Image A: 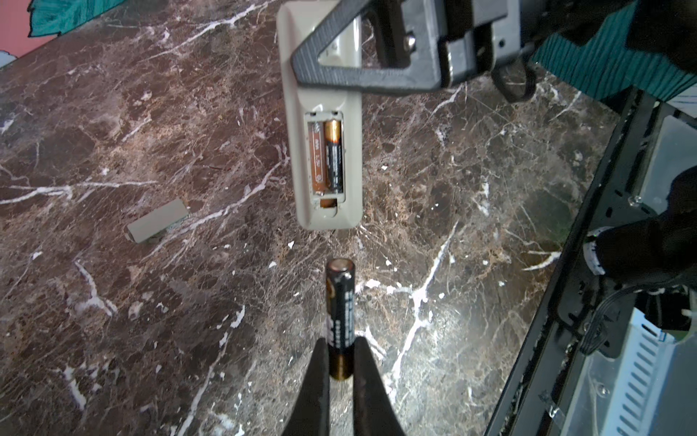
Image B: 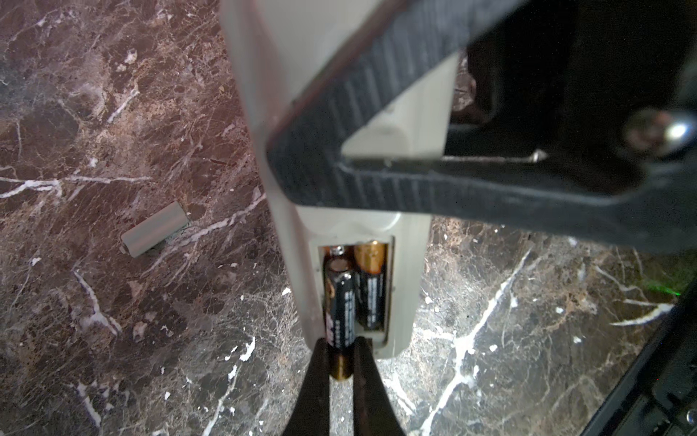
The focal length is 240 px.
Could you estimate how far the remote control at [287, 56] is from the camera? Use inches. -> ~1.8 inches
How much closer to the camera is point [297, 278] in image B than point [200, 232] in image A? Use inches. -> 7.6 inches
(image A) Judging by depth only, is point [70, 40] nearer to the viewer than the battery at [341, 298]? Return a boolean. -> false
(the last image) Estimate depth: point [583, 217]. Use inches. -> ~1.8 inches
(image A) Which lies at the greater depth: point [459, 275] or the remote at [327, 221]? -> point [459, 275]
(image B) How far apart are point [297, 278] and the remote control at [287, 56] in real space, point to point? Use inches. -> ~2.4 inches
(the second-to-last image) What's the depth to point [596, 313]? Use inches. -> ~10.1 inches
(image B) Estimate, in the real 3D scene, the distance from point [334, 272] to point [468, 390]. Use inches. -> ~8.4 inches
